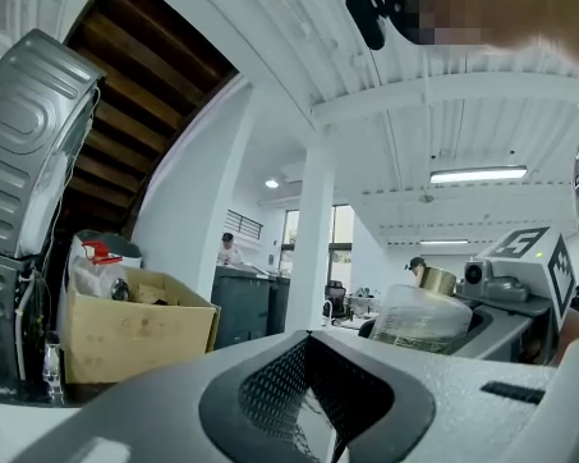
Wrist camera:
Q: I want to know how far the point at [219, 325] is from the white column seen at [311, 234].
A: approx. 101 cm
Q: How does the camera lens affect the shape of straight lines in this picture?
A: Wide-angle distortion bends them
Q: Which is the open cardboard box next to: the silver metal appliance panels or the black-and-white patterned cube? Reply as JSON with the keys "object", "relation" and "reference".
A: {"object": "open cardboard box", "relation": "next to", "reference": "silver metal appliance panels"}
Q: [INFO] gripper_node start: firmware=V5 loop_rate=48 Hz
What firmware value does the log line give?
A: The log line gives the firmware as V5.
Q: How far is the white column seen at [311, 234] from where the picture was taken?
A: approx. 166 cm
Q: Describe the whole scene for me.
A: This is a wide-angle view of a bright indoor workspace with white walls, a white ceiling and long ceiling lights. A cardboard box and silver metal panels are on the left, and a clear container with a gold-coloured lid and a cube with black-and-white markings are on the right. People wearing caps are partly visible in the background, and a dark mesh-textured part of the equipment fills the bottom centre.
